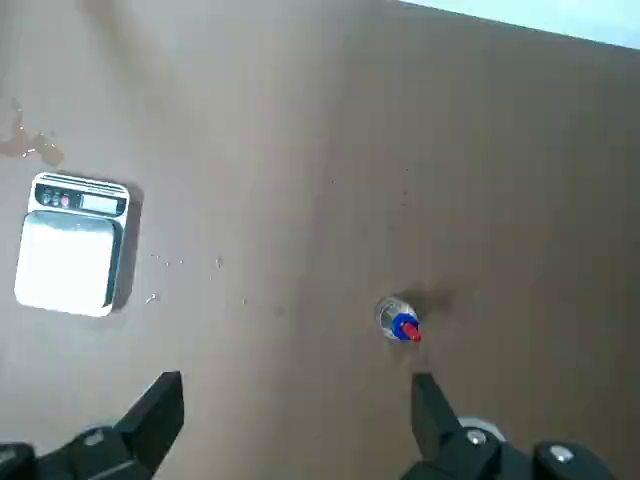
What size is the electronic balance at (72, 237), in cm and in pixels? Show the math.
Real size ≈ 20.5 cm
Endpoints: (60, 311), (82, 178)
Size in pixels = √((82 − 60)² + (311 − 178)²) = 135 px
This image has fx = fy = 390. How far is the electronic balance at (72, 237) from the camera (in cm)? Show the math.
Depth = focal length × real size ÷ size in pixels = 390 × 20.5 ÷ 135 = 59.2 cm
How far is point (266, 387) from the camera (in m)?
0.621
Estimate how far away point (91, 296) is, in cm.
57.8
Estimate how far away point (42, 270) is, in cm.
57.2
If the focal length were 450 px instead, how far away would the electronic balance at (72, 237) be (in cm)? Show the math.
Depth = focal length × real size ÷ size in pixels = 450 × 20.5 ÷ 135 = 68.3 cm
